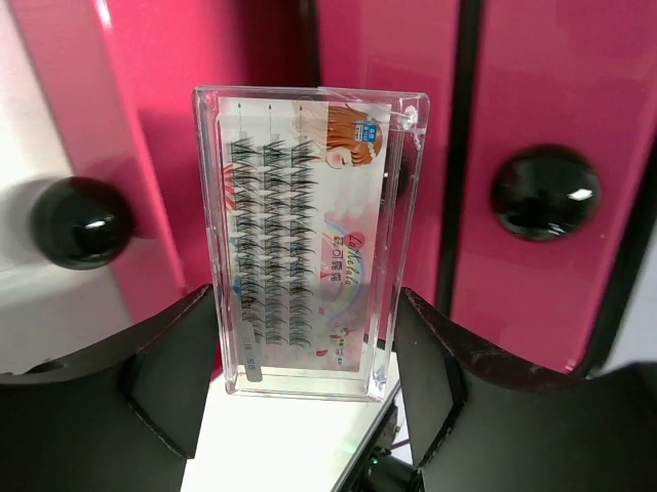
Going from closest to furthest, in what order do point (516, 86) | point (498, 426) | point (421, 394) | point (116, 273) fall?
point (498, 426) → point (421, 394) → point (516, 86) → point (116, 273)

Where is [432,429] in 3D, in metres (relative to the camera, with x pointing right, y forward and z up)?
(0.026, 0.094, -0.042)

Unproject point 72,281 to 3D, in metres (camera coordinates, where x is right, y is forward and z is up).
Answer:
(-0.094, 0.152, -0.012)

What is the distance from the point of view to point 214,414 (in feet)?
0.794

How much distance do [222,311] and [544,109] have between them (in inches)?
5.02

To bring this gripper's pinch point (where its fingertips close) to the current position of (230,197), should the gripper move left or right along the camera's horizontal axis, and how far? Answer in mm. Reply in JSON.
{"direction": "left", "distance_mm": 22}

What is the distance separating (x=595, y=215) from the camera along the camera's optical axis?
0.448 feet

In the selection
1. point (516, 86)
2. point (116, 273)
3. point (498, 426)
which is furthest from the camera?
point (116, 273)

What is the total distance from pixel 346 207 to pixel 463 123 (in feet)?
0.187

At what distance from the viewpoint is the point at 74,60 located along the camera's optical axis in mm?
113

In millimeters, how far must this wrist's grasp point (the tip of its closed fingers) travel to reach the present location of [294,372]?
31

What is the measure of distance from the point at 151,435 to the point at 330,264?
6.9 centimetres

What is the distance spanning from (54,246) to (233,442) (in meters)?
0.197

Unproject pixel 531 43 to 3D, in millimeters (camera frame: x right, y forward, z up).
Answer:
(66, 126, 65)

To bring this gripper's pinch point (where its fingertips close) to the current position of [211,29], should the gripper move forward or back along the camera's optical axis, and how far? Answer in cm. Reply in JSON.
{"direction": "forward", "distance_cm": 2.9}

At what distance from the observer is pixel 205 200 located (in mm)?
123

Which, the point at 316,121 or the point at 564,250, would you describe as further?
the point at 564,250

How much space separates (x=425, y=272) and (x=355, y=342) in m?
0.046

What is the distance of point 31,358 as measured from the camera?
0.145 m

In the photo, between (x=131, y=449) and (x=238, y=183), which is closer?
(x=131, y=449)

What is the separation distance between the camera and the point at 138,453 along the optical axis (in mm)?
81

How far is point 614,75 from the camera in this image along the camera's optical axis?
0.398 ft

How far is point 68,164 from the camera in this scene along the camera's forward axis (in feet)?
0.466

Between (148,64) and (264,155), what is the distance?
0.084 m

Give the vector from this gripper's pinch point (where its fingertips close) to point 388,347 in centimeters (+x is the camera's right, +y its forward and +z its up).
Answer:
(3.1, 0.2, -2.0)

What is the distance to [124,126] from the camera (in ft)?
0.372

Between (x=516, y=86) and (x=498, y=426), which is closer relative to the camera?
(x=498, y=426)
